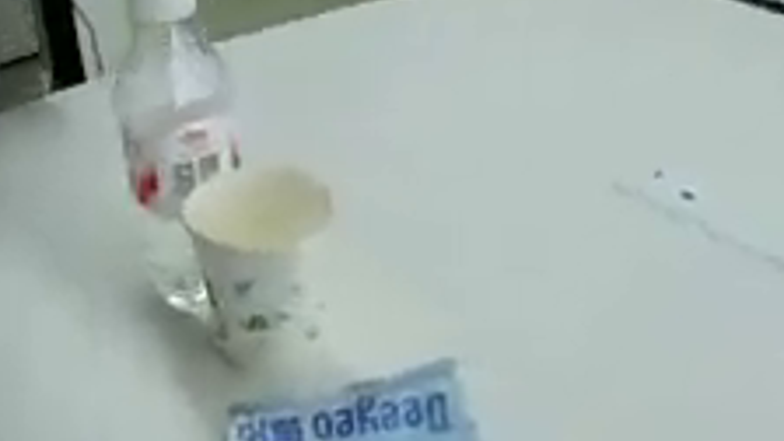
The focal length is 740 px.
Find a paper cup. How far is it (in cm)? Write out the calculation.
Position in the image: (253, 218)
Opposite edges: (246, 171), (295, 346)
Size in the image = √((295 − 246)² + (346 − 171)²) = 182 px
Actual size ≈ 8.8 cm
Depth = focal length × actual size / size in the image = 740 × 8.8 / 182 = 35.8 cm
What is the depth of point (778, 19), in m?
0.87
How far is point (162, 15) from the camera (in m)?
0.33
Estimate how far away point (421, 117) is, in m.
0.60
